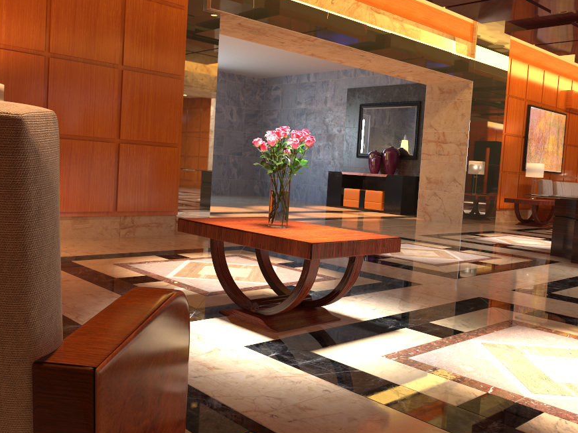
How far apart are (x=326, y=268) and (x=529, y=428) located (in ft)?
10.5

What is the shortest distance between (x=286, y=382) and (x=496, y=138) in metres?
10.7

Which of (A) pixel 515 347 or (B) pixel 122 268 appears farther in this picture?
(B) pixel 122 268

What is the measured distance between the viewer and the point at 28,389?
91 centimetres

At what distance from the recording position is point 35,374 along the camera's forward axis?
0.89 meters

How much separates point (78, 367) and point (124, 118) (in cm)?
587

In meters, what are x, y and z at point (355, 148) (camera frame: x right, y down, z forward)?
(1.66, -1.71, 14.70)

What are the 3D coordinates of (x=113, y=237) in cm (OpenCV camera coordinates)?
(-195, 23, 653)

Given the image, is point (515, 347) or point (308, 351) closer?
point (308, 351)

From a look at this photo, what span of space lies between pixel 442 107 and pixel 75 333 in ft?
37.7

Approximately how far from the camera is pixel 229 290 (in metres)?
3.53

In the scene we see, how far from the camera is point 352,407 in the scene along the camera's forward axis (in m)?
2.24

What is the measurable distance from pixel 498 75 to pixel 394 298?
9035 mm

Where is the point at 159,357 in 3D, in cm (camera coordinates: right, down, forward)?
(-26, 29, 120)

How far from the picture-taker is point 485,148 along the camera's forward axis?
464 inches

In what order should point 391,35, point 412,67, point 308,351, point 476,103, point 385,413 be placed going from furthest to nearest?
point 476,103 > point 412,67 > point 391,35 > point 308,351 > point 385,413

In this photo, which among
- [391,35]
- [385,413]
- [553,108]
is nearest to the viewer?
[385,413]

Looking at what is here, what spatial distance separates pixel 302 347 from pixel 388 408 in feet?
2.50

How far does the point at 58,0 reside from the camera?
5783mm

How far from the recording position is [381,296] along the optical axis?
14.0 feet

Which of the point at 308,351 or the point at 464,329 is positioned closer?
the point at 308,351

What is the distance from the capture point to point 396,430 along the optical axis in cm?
207

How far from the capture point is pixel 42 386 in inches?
35.3
